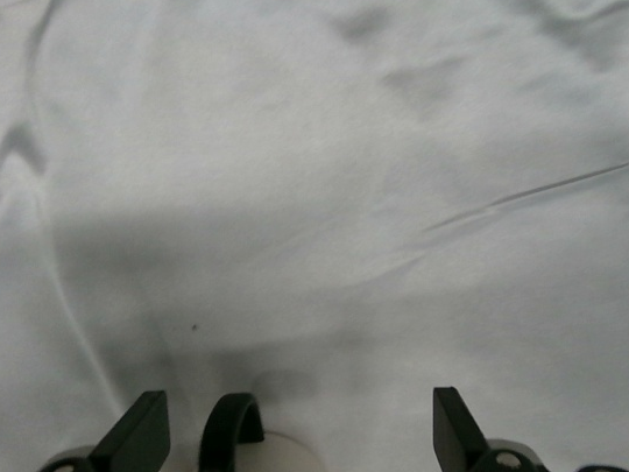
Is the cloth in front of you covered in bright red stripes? No, the cloth is a plain pale grey or white with no stripes.
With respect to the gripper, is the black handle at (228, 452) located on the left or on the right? Left, that's it.
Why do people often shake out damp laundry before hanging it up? Shaking it out loosens wrinkles and helps the fabric dry more smoothly.
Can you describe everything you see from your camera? A pale, wrinkled cloth fills nearly the whole view, with soft shadows and a few creases across it. Along the bottom edge are dark gripper parts, plus a curved black piece beside a pale rounded shape. A tiny dark speck also shows on the cloth.
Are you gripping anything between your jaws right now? My jaws are spread apart and I don't appear to be gripping anything, though a curved black piece and a pale rounded shape sit in the gap between them.
